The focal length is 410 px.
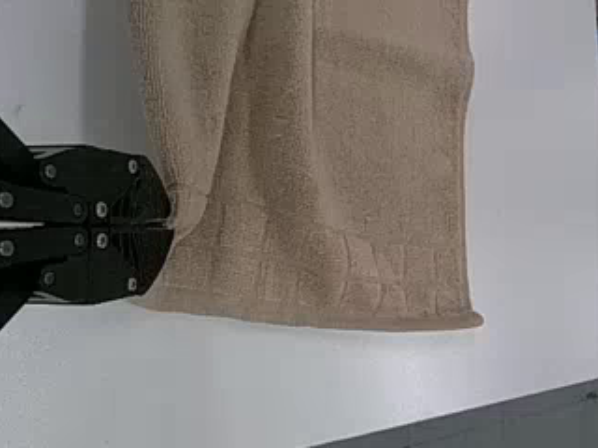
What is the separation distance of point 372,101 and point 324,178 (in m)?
0.074

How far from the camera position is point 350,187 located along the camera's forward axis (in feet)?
0.924

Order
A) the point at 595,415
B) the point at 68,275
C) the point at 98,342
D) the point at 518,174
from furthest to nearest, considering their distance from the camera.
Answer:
the point at 595,415 → the point at 518,174 → the point at 98,342 → the point at 68,275

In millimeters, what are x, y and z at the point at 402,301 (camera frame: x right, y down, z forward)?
(75, 56, 293)

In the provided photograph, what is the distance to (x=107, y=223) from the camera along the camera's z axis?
158mm

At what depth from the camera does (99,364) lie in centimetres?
22.3

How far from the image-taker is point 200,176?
8.86 inches

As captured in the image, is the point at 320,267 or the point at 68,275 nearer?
the point at 68,275

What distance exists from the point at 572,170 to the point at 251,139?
321mm

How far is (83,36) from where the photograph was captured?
0.230 meters

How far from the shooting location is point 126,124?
0.235 m

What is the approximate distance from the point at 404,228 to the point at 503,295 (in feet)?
0.384

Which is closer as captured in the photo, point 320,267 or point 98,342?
point 98,342

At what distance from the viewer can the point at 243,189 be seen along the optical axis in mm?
251

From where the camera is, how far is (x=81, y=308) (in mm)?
221

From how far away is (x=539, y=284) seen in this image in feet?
1.165

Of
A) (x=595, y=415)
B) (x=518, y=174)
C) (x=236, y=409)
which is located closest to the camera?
(x=236, y=409)

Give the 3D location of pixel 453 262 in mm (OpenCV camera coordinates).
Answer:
(121, 30, 314)

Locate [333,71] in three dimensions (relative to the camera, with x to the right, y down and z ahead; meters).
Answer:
(0.024, -0.106, 0.280)

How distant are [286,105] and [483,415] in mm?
1459

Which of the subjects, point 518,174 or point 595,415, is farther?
point 595,415

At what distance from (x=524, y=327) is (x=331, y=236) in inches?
8.20

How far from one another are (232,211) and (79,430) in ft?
0.470
